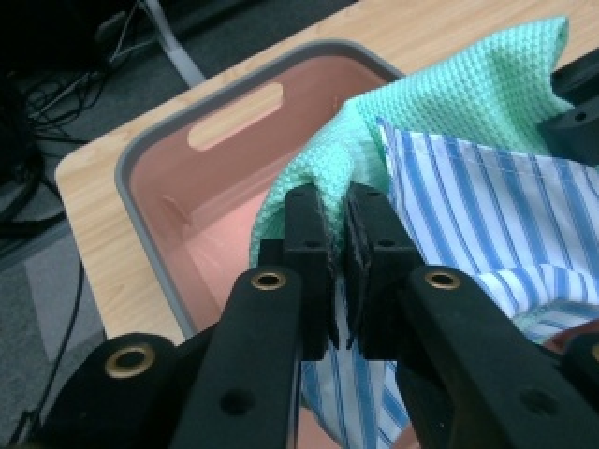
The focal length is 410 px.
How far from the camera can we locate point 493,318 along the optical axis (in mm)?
63

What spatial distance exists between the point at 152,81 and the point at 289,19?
611mm

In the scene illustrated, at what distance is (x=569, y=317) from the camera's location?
12.1cm

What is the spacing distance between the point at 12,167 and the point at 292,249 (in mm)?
1595

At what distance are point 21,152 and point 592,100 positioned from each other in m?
1.602

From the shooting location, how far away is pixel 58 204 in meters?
1.338

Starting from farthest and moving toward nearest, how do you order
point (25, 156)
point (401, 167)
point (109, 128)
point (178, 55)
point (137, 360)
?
point (178, 55)
point (109, 128)
point (25, 156)
point (401, 167)
point (137, 360)

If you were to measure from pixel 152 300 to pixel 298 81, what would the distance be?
0.665 feet

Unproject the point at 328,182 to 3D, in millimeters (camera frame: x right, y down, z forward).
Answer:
(8, -11, 109)

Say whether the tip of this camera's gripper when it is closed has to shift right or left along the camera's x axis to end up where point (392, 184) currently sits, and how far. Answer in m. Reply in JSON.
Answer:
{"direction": "right", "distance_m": 0.017}

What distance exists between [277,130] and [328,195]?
241 millimetres

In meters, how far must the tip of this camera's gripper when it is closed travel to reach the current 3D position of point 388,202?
0.017

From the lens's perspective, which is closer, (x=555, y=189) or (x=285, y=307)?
(x=285, y=307)

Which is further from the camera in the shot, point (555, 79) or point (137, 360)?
point (555, 79)

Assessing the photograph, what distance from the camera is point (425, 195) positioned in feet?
0.420

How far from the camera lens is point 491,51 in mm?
127

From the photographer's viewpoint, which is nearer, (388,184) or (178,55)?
(388,184)

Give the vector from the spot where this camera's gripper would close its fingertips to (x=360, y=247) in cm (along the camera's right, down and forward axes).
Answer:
(0.2, 0.3, -2.5)

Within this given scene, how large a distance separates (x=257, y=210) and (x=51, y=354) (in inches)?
38.81

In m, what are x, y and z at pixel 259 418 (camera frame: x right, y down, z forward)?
(-0.005, 0.023, 0.048)

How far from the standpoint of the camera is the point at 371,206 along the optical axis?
0.098 meters

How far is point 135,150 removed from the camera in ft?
0.907

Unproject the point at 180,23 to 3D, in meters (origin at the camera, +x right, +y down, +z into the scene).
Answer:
(-0.527, -0.894, 1.801)

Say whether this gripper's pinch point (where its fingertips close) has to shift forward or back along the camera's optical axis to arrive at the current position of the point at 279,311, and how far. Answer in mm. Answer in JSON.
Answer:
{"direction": "back", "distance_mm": 44}

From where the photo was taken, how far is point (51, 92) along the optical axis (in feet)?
5.531

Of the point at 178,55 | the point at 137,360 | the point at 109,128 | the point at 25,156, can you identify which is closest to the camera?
the point at 137,360

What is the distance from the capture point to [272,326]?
0.063m
